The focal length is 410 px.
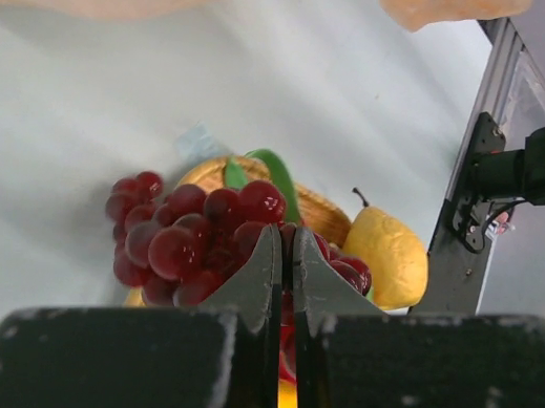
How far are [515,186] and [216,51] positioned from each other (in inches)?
15.37

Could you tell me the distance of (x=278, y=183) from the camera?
0.317 metres

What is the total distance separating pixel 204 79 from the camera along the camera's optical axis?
334mm

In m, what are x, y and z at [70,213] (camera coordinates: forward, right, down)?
(0.274, -0.131, 0.006)

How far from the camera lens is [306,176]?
387 millimetres

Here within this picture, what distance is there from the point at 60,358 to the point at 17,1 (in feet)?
0.973

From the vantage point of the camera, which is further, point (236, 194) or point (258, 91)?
point (258, 91)

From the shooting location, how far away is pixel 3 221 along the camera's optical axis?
0.830 ft

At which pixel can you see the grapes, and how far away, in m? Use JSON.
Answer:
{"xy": [181, 242], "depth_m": 0.172}

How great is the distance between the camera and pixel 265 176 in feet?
1.103

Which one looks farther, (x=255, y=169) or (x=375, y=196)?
(x=375, y=196)

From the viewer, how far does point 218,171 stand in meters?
0.312

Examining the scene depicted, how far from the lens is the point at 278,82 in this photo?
377 mm

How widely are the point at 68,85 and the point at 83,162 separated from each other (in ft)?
0.171

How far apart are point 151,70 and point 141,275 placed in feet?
0.588

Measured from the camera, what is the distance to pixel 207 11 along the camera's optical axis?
0.340 m

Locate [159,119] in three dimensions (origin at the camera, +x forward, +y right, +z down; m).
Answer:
(0.311, -0.085, -0.064)

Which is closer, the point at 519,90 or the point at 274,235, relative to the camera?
the point at 274,235
